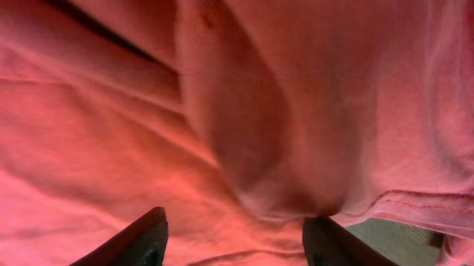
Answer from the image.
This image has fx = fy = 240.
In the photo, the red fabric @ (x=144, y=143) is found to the left of the gripper.
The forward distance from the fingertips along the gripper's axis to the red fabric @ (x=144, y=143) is 2 centimeters.
